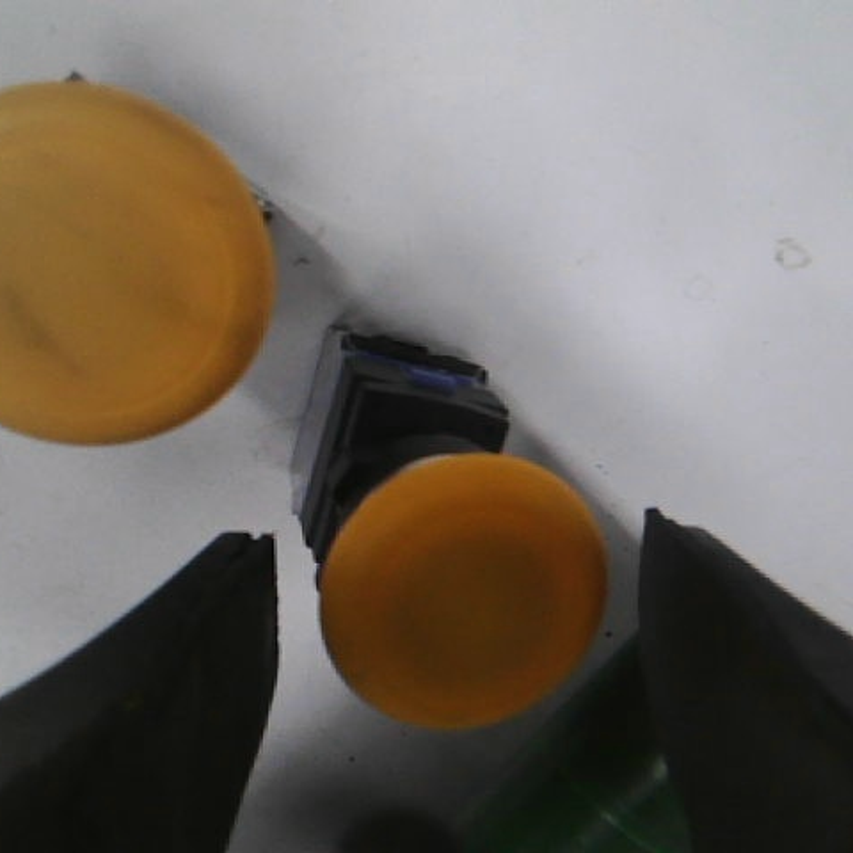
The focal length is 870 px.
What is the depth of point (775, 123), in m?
0.18
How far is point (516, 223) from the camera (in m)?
0.18
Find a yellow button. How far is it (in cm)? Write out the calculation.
Position in the image: (84, 267)
Endpoints: (80, 84), (80, 441)
Apparent span = 441 - 84 = 357 px
Real span ≈ 3.7 cm
Distance = focal length * real span / apparent span = 870 * 3.7 / 357 = 9.0 cm
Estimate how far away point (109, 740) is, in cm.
7.2
